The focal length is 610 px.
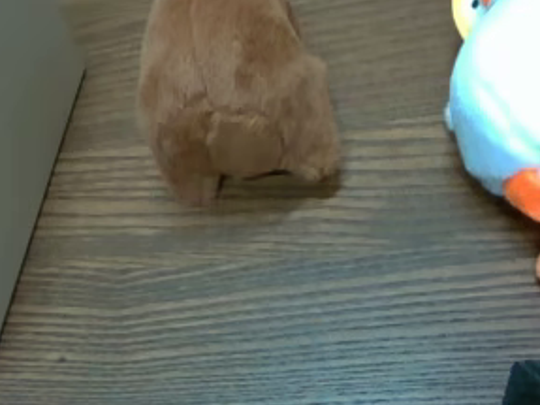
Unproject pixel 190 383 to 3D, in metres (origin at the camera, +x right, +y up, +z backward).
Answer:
(-0.030, -0.067, -0.229)

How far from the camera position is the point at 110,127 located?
32.0 centimetres

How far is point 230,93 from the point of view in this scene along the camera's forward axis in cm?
22.8

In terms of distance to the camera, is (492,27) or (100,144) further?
(100,144)

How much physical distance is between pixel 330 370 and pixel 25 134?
169mm

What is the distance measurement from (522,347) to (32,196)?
0.695ft

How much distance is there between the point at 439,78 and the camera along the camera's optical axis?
311mm

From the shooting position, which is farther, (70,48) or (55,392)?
(70,48)

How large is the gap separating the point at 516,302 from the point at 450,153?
0.07 meters

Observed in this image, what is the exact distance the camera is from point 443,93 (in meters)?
0.30

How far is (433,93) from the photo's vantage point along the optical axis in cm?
30.5

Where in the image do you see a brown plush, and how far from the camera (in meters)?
(232, 70), 0.229 meters

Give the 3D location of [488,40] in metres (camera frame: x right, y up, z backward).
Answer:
(0.082, 0.061, -0.238)

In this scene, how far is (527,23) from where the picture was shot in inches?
9.10

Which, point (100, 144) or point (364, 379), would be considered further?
point (100, 144)

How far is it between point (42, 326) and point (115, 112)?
5.04 inches

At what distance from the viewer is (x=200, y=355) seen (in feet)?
0.77

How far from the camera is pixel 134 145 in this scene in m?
0.31
